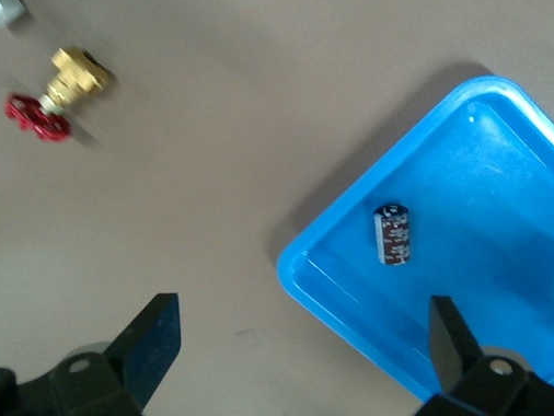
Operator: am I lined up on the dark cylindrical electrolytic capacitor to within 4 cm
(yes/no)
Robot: no
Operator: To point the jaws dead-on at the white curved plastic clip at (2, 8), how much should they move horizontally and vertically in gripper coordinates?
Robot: left 24.6 cm, up 16.4 cm
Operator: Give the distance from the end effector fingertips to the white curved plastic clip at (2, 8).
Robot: ~34.5 cm
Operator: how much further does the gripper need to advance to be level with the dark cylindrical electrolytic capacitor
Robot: ~19.3 cm
